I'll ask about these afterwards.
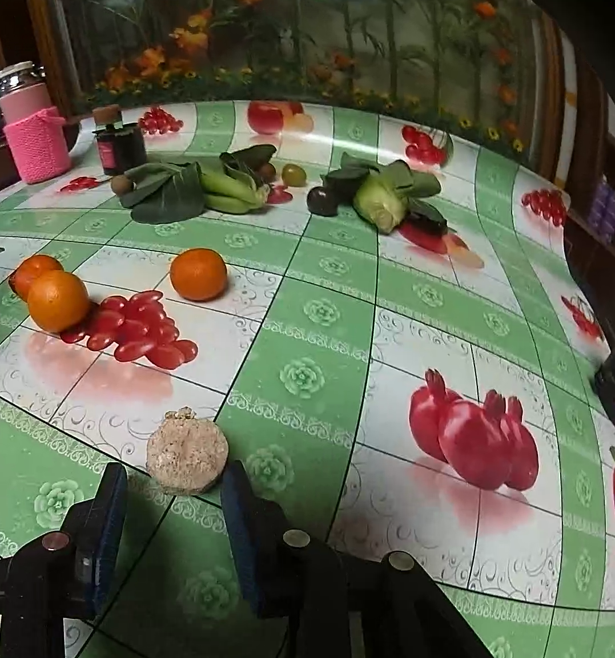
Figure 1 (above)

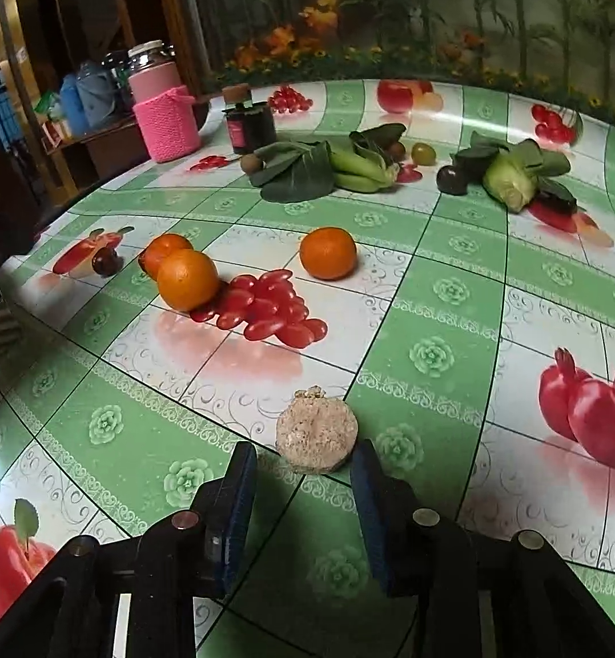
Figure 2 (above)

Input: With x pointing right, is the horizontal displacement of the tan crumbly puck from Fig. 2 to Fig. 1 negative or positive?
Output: Negative
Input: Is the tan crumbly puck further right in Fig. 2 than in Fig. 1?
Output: Yes
